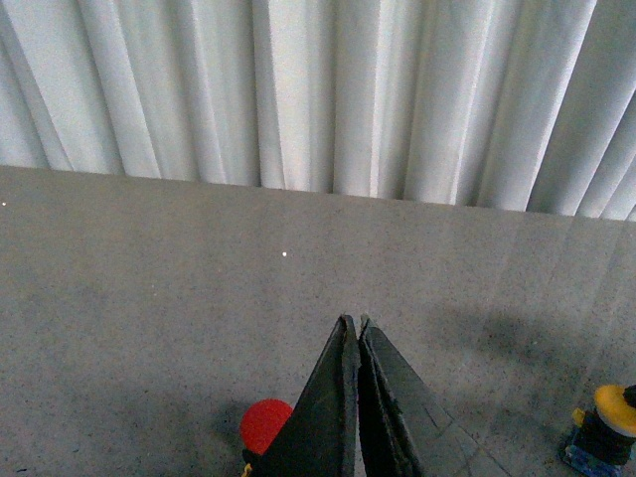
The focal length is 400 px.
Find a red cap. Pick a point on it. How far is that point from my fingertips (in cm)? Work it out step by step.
Where the fingertips would meet: pixel (352, 327), depth ≈ 10.2 cm
Red cap: pixel (264, 425), depth ≈ 25.5 cm
Ahead = object depth - fingertip depth = 25.5 - 10.2 = 15.3 cm
Right of the fingertips ≈ -4.3 cm
Down from the fingertips ≈ 9.6 cm
Distance = sqrt(ahead^2 + right^2 + down^2) = sqrt(15.3^2 + (-4.3)^2 + 9.6^2) = 18.6 cm
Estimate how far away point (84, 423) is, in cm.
33.3
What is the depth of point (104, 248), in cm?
56.4
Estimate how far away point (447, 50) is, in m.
0.56
